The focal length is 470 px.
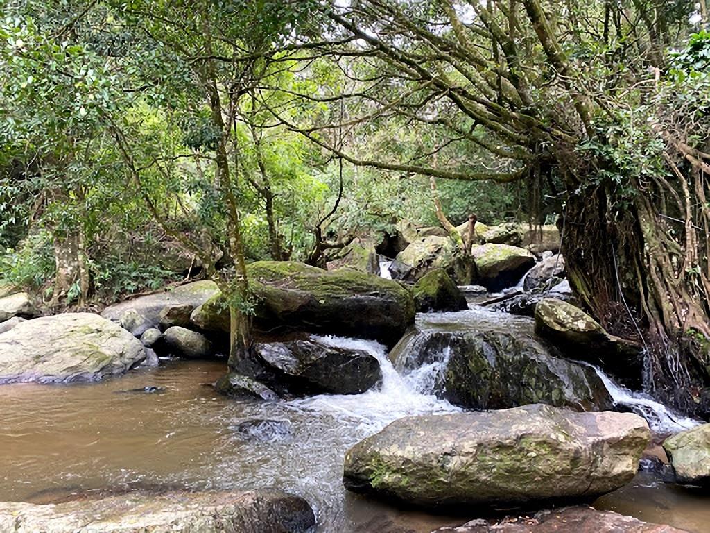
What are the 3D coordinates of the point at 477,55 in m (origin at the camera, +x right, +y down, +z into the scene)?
(1.69, -2.91, 6.52)

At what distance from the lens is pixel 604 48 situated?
19.5 ft

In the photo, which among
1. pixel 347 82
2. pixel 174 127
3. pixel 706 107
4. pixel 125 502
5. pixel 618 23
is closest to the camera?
pixel 125 502

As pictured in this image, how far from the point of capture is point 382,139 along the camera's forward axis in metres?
9.70

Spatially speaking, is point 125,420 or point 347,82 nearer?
point 125,420

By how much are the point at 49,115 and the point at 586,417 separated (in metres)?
5.16

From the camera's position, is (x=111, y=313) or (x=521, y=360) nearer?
(x=521, y=360)

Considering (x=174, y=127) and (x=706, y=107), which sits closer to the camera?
(x=706, y=107)

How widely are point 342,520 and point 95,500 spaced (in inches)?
72.6

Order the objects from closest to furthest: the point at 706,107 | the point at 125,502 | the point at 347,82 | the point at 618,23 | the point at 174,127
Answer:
1. the point at 125,502
2. the point at 706,107
3. the point at 174,127
4. the point at 618,23
5. the point at 347,82

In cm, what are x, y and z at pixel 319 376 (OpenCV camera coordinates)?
(-51, 160, 687)

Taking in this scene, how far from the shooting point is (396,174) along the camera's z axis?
1372cm

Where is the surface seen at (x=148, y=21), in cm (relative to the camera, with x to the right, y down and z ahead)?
(-206, -244, 471)

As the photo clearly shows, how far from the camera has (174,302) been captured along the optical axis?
35.0 ft

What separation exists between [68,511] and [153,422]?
2734 mm

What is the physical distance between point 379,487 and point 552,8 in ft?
24.7

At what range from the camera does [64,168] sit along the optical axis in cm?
637

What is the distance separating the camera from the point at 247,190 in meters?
8.78

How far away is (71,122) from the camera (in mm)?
3980

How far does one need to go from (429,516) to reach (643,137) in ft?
15.2

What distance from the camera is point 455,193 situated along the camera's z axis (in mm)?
19953

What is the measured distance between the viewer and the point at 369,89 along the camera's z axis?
7.53 meters

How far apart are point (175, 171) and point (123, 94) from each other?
3.24 m
